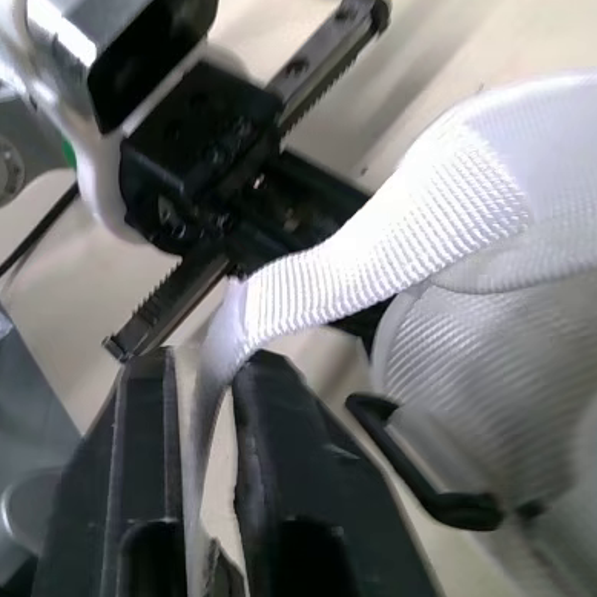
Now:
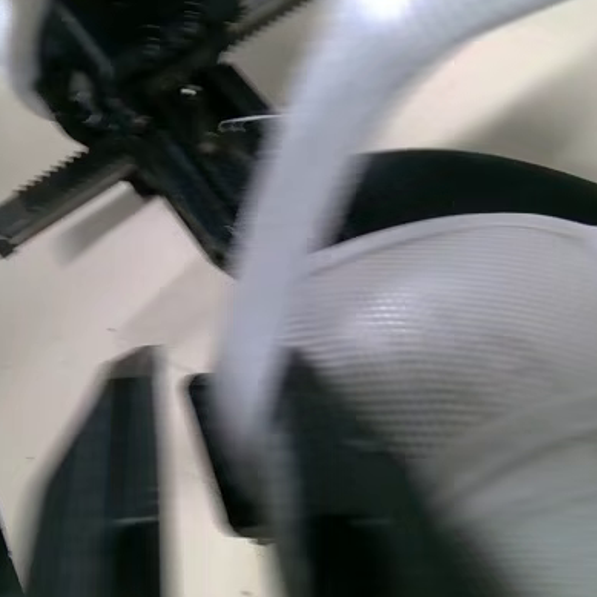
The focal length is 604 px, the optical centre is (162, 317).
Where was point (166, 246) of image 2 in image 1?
hidden
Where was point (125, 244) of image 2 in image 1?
hidden
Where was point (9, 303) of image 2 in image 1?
hidden
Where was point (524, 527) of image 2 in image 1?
out of view
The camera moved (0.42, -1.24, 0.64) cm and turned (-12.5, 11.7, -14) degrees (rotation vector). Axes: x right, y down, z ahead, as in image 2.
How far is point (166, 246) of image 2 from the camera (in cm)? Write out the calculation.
Same point in image 1: hidden, so can't triangulate
Depth by eye ≈ 19.9 cm
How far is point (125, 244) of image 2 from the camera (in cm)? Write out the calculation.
Same point in image 1: hidden, so can't triangulate
Depth by eye ≈ 20.6 cm
